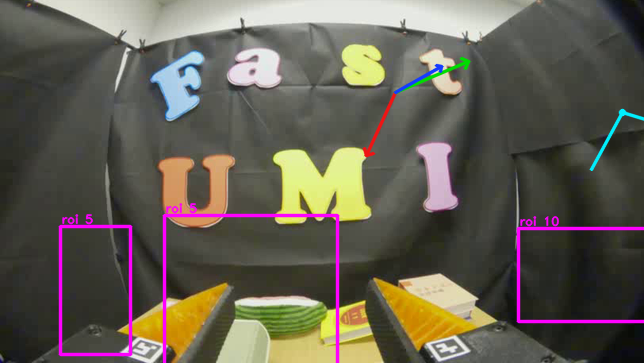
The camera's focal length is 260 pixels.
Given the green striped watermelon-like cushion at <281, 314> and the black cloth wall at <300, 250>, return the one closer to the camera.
green striped watermelon-like cushion
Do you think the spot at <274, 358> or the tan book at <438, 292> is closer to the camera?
spot at <274, 358>
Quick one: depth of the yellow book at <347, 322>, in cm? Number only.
65.3
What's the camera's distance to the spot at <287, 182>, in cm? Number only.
96.2
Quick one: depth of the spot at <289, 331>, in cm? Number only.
60.2
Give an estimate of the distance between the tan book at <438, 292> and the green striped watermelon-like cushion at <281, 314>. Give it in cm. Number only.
49.7
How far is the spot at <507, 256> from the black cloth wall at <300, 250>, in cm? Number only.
104.9
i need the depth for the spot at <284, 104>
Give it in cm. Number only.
98.8
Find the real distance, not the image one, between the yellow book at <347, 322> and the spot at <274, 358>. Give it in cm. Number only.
25.1
